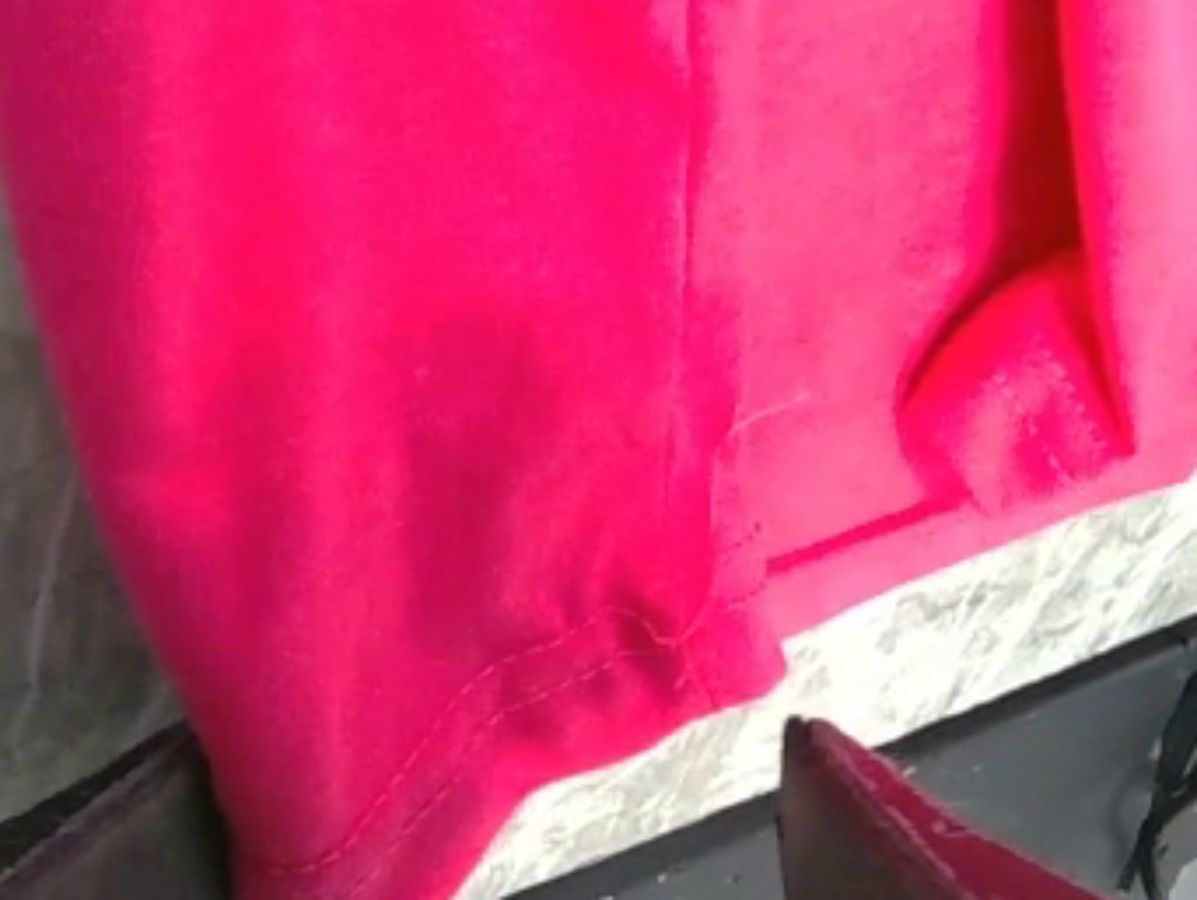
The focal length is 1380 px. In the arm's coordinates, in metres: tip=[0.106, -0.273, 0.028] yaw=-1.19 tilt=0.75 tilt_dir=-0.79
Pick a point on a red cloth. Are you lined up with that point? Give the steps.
Red cloth: at (624, 190)
Going straight down, the gripper lands at: (500, 739)
Offset right in the image ≈ 0.023 m
Offset up in the image ≈ 0.054 m
Image right, in the arm's axes = (cos(yaw), sin(yaw)) = (cos(-1.19), sin(-1.19)) = (0.372, -0.928)
Image up, in the arm's axes = (-sin(yaw), cos(yaw)) = (0.928, 0.372)
Move = offset right × image right + offset up × image up = 0.023 × (0.372, -0.928) + 0.054 × (0.928, 0.372) = (0.059, -0.001) m
Target = tip + move = (0.106, -0.273) + (0.059, -0.001) = (0.165, -0.274) m
Length of the move = √(0.059² + (-0.001)²) = 0.059 m
Lined up (within 0.02 m)? 0.059 ≥ 0.02, so no
